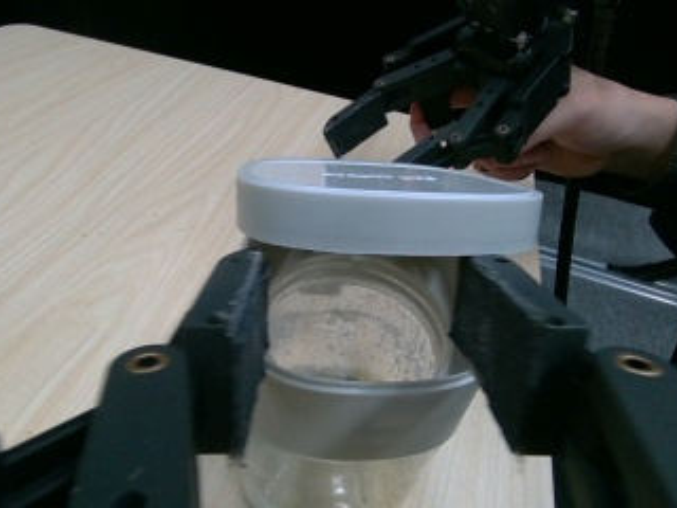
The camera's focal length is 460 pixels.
Please estimate how far the jar at pixel column 354, row 350 lies from the surface at column 32, row 322. Report lengths in cm. No need to be exact. Say it as you would aloud.
=> twenty-one centimetres
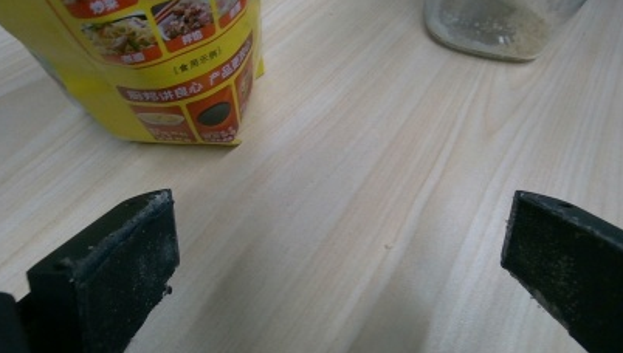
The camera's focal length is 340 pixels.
Please estimate how far the pouch at pixel column 160, row 64 lies from the surface at column 425, row 329. Report lengths in cm. No need to be exact. Say it as you would aloud.
=> twelve centimetres
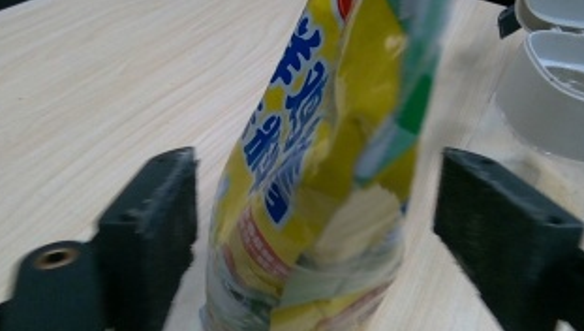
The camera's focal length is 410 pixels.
Please estimate how far the surface at column 149, row 93 lies from the surface at column 445, row 307. Report lengths in cm. No need to be exact. Say it as you would aloud.
=> twenty-seven centimetres
